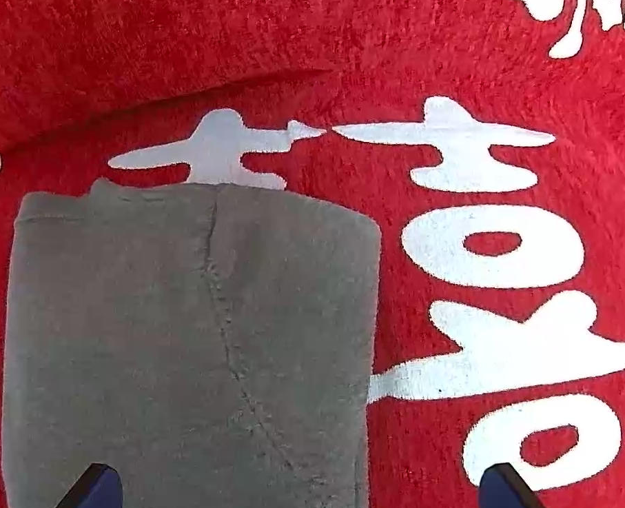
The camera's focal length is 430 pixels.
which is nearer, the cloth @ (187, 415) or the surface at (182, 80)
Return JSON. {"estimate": "cloth @ (187, 415)"}
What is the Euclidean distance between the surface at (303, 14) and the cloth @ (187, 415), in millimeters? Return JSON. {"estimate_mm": 241}
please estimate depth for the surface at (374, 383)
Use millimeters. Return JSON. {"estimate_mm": 230}
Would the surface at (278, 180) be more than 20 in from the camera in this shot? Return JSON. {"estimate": false}
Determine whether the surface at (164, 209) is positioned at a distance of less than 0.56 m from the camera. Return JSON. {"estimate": true}
